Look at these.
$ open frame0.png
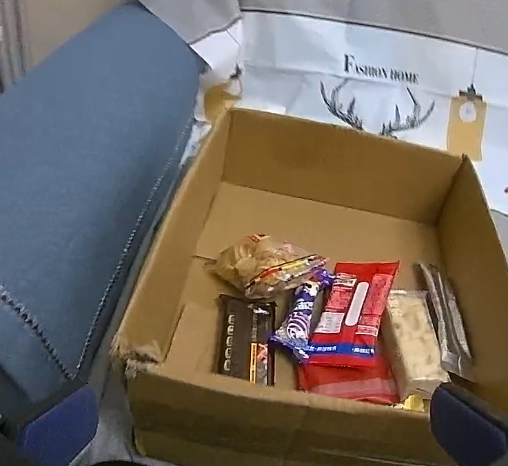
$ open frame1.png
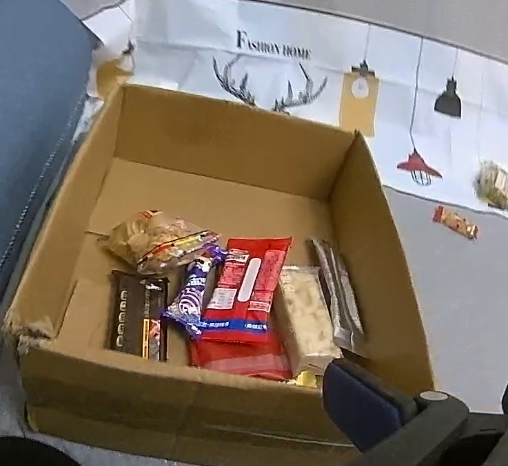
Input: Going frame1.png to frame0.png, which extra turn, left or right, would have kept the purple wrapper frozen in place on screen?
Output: Right.
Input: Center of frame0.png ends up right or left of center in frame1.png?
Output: Left.
